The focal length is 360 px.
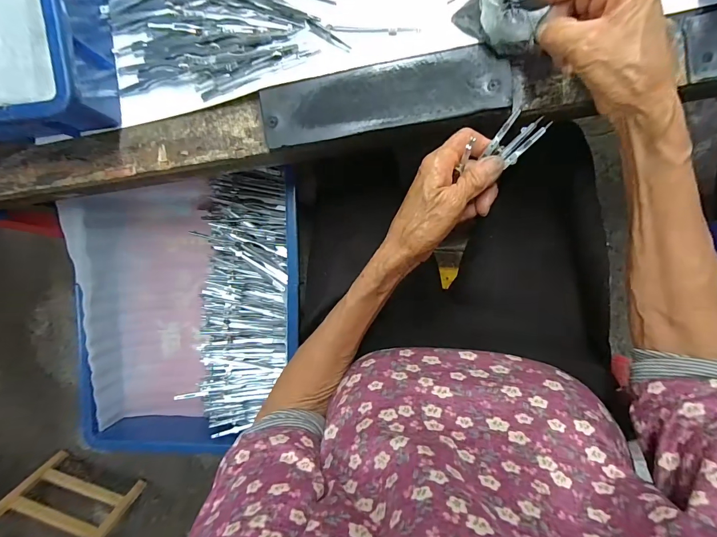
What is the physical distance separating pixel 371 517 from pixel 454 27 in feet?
1.248

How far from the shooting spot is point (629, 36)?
0.729 ft

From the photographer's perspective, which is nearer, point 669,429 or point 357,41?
point 669,429

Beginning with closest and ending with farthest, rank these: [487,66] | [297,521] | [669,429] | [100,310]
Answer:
1. [297,521]
2. [669,429]
3. [487,66]
4. [100,310]

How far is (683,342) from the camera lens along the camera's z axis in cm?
26.9

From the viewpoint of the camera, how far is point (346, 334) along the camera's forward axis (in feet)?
1.029

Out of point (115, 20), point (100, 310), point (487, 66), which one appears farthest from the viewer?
point (100, 310)

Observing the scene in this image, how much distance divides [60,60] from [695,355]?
0.527 m

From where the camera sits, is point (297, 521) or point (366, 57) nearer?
point (297, 521)

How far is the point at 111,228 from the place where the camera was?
508 millimetres

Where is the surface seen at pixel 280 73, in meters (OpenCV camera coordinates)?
(-0.070, -0.176, 0.324)

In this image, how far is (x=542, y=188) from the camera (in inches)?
16.90

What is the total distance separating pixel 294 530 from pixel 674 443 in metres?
0.256

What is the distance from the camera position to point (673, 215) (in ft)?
0.830

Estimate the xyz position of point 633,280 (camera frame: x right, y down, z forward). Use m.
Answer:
(0.221, 0.009, 0.289)

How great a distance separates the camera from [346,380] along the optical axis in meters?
0.320

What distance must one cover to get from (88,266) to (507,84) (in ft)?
1.799

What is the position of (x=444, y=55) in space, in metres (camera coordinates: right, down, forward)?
(0.073, -0.181, 0.305)

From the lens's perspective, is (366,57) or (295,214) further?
(295,214)

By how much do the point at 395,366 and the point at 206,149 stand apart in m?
0.267

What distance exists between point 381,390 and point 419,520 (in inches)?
4.28

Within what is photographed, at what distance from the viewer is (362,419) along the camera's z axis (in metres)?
0.276

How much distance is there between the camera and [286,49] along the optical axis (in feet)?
1.053
